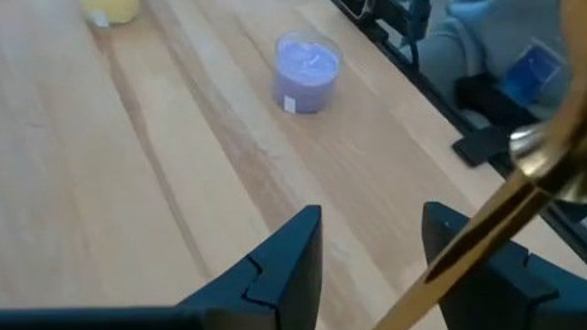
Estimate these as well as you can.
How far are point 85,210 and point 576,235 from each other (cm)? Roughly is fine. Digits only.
33
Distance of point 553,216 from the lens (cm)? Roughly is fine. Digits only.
29
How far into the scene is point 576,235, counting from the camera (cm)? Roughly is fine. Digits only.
28
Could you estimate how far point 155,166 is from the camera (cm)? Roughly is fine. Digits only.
27
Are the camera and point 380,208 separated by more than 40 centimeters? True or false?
false
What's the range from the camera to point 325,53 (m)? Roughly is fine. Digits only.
0.31
